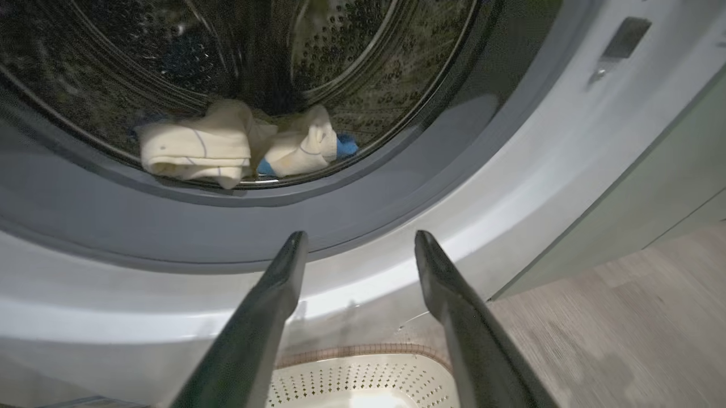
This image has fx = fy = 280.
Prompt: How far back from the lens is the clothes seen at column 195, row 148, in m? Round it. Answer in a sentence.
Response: From the look of it, the clothes seen at column 195, row 148 are 0.21 metres from the camera.

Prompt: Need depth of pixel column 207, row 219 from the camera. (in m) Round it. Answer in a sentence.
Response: From where the picture was taken, pixel column 207, row 219 is about 0.22 metres away.

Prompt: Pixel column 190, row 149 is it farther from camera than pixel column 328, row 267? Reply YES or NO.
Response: NO.

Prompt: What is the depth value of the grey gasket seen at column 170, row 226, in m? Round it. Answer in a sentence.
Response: The camera sees the grey gasket seen at column 170, row 226 at a depth of 0.20 metres.

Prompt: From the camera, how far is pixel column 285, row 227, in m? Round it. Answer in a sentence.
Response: From the lens, pixel column 285, row 227 is about 0.23 metres away.

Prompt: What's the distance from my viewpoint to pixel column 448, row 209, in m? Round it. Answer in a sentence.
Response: The distance between the lens and pixel column 448, row 209 is 0.23 metres.

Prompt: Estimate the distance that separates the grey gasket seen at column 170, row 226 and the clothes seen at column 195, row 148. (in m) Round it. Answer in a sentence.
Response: The segment joining the grey gasket seen at column 170, row 226 and the clothes seen at column 195, row 148 has a length of 0.06 metres.

